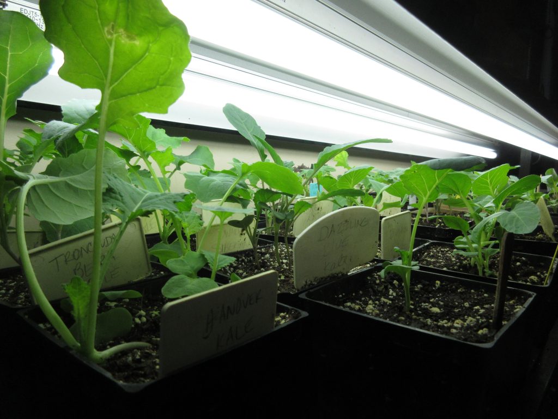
Q: distance between the plant stem located at (97, 215) and the handwritten plant label located at (82, 258)? (in centimetres) A rough figure will do. Answer in a sentence.
A: The handwritten plant label located at (82, 258) lies at a distance from the plant stem located at (97, 215) of about 5 cm.
Q: Please report the distance between the lens and the wooden plant stake located at (502, 279). (in centimetres) A rough figure will do. Answer in a sentence.
A: From the viewpoint of this photo, the wooden plant stake located at (502, 279) is 19 cm away.
Q: does the camera sit more than 10 cm from pixel (173, 327)
A: Yes
Q: Please report the distance between the lens and the handwritten plant label located at (82, 258). (in centimetres) A rough figure will do. Answer in a sentence.
A: The z-distance from the camera to the handwritten plant label located at (82, 258) is 19 cm.
Q: what's the real distance the wooden plant stake located at (502, 279) to pixel (368, 283)
(in centimetres) A rough figure will do. Answer in a sentence.
A: distance from the wooden plant stake located at (502, 279) to pixel (368, 283) is roughly 8 cm
Q: Please report the distance between the lens and the plant stem located at (97, 215). (in centimetres) A rough figure will do. Answer in a sentence.
A: In camera coordinates, the plant stem located at (97, 215) has a depth of 15 cm.
Q: For pixel (368, 283) and pixel (46, 6), whose distance to the camera is larger? Answer in a sentence.
A: From the camera's viewpoint, the farther of pixel (368, 283) and pixel (46, 6) is pixel (368, 283).
